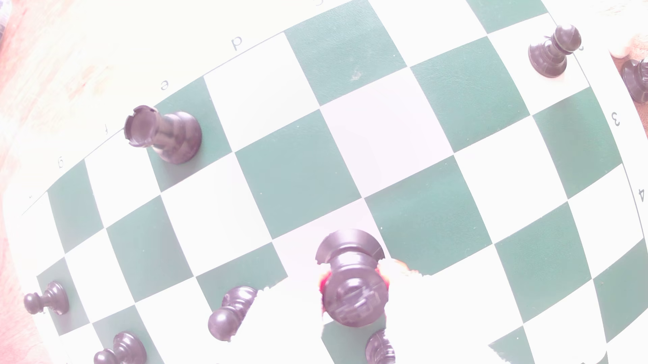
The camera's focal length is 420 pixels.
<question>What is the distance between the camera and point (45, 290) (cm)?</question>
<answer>roughly 15.7 cm</answer>
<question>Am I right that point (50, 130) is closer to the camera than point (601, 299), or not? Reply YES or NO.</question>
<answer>NO</answer>
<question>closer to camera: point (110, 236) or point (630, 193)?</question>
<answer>point (630, 193)</answer>
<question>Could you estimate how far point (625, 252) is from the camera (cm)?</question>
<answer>roughly 14.1 cm</answer>
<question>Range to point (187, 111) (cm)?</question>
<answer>roughly 16.0 cm</answer>
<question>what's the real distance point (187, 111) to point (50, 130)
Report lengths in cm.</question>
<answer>roughly 9.6 cm</answer>
